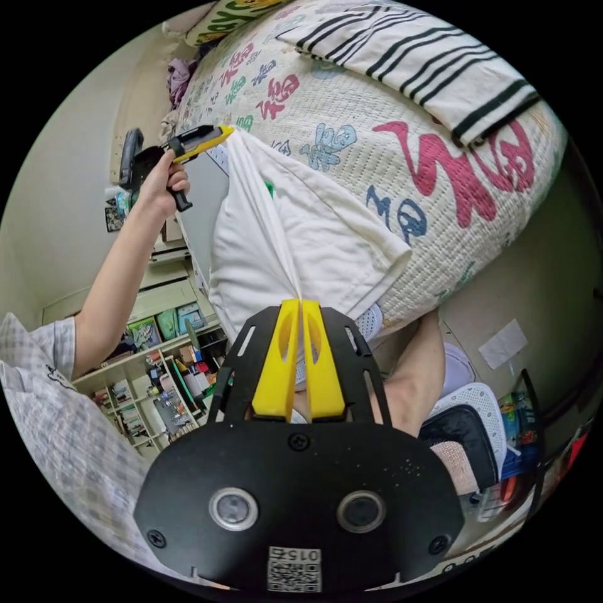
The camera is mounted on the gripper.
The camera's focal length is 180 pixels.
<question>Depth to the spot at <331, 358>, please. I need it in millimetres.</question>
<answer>78 mm.</answer>
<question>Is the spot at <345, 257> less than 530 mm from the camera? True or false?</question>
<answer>True.</answer>
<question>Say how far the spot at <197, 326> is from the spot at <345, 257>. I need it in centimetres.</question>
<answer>262.9 cm.</answer>
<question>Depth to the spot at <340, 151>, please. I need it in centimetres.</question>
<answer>19.3 cm.</answer>
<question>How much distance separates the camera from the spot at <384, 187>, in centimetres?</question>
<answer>18.2 cm.</answer>
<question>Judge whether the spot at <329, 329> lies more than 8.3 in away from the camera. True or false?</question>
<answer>False.</answer>
